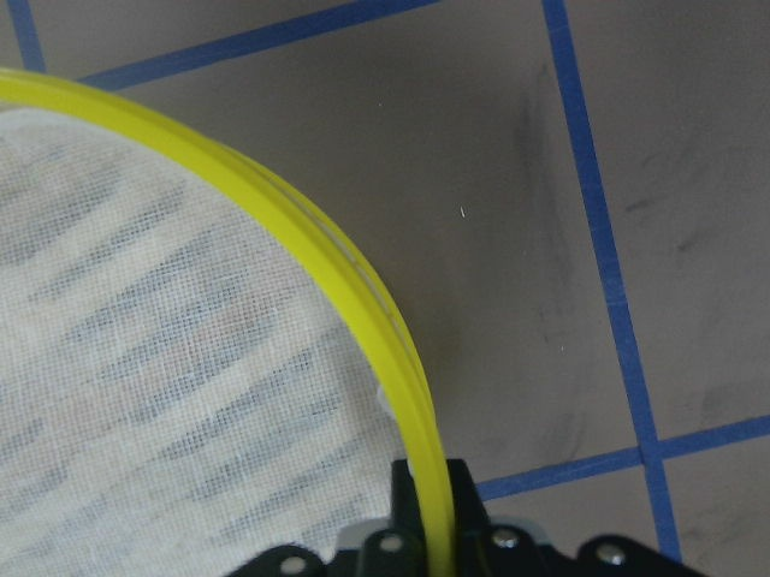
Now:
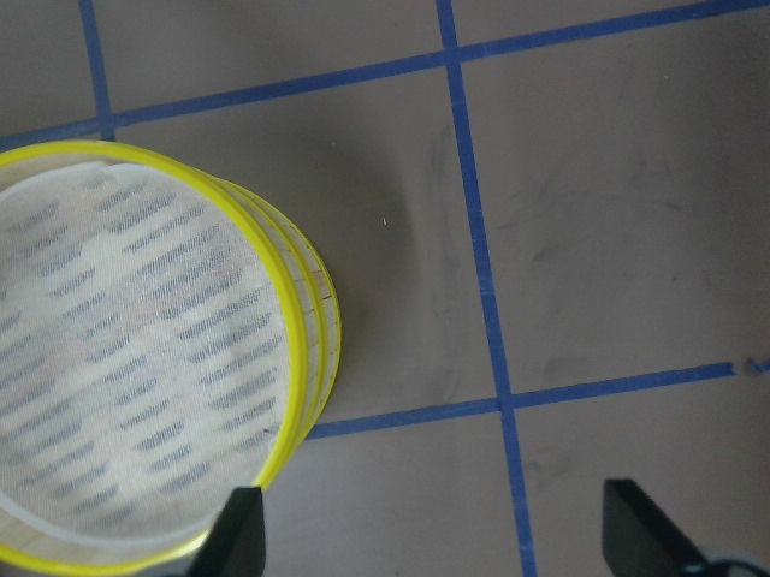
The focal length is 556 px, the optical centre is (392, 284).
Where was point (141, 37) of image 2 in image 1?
out of view
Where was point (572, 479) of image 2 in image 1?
[745, 546]
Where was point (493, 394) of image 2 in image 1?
[633, 443]
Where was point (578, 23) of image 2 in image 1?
out of view
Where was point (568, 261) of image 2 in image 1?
[729, 248]
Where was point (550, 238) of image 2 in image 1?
[702, 217]
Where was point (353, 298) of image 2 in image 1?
[425, 326]
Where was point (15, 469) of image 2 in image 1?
out of view
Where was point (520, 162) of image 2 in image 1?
[654, 110]
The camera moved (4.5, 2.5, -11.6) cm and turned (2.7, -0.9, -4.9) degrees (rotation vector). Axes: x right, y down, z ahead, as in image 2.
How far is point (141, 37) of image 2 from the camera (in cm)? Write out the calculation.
Match in image 1: out of view, so can't triangulate
Estimated depth: about 38.0 cm
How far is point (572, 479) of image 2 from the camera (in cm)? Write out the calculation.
Match in image 1: (745, 546)
Lens distortion: small
Without the rotation = (745, 546) rotated by (-2.7, 0.9, 4.9) degrees = (741, 613)
Disparity in x = 741 - 572 = 169 px
Pixels from centre = 741 - 392 = 349 px
Depth = (focal length * move right - pixels from centre * move ahead) / disparity = (556 * 4.5 - 349 * (-11.6)) / 169 = (2502 - (-4048.4)) / 169 = 6550.4 / 169 = 38.8 cm
